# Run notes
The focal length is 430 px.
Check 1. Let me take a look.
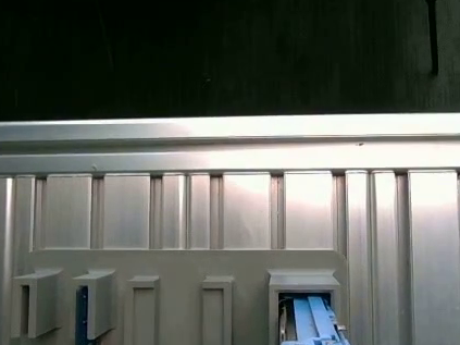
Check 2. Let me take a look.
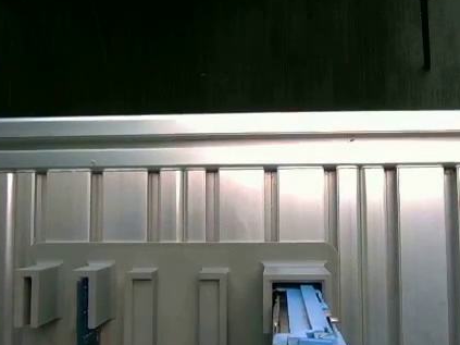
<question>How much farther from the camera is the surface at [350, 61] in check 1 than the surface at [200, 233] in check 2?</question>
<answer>77.8 centimetres</answer>
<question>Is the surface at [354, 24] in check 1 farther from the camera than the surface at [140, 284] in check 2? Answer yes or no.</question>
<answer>yes</answer>
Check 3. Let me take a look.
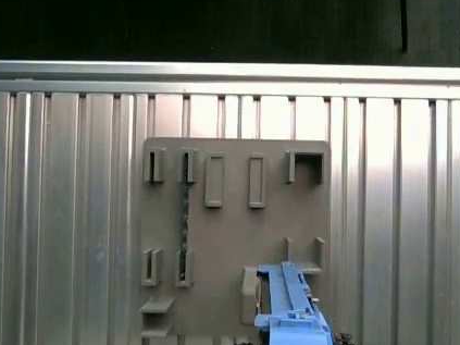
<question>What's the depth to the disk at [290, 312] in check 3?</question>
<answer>15.5 centimetres</answer>
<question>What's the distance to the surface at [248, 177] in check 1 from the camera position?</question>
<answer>27.6 centimetres</answer>
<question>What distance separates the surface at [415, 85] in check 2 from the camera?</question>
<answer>105.4 centimetres</answer>
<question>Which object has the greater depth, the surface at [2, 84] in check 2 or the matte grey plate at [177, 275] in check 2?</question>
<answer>the surface at [2, 84] in check 2</answer>
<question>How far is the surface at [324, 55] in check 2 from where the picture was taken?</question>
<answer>108.0 centimetres</answer>
